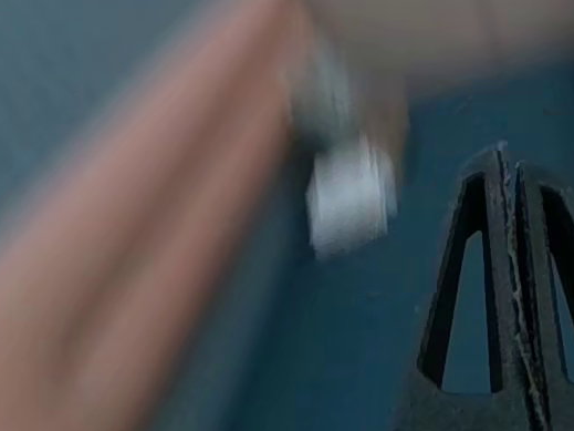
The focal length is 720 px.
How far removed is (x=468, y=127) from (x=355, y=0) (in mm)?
385

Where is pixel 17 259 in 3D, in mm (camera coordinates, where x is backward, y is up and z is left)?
(-670, -37, 222)

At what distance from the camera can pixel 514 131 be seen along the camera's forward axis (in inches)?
45.83

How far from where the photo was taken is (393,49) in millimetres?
1500

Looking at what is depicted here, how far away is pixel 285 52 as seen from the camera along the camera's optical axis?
1.234 metres

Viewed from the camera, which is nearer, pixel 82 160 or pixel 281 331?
pixel 82 160

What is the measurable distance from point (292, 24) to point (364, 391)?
71.9cm

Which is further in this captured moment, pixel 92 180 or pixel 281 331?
pixel 281 331

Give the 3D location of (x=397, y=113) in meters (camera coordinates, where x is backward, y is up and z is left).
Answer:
(-1.259, 0.179, -0.196)

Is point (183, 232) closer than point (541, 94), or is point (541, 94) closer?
point (183, 232)

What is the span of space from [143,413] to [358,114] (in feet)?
2.082

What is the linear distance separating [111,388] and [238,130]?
44.1 centimetres

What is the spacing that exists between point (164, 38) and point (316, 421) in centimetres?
52.8

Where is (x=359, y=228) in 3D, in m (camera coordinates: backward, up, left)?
(-1.128, -0.021, -0.116)

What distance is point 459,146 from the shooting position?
119.9 cm

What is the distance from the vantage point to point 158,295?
796mm

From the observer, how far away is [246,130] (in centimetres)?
104.9

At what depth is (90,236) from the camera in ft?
2.435

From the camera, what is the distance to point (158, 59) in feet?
3.175

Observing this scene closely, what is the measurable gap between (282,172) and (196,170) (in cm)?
27.5

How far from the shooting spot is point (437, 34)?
1.462m
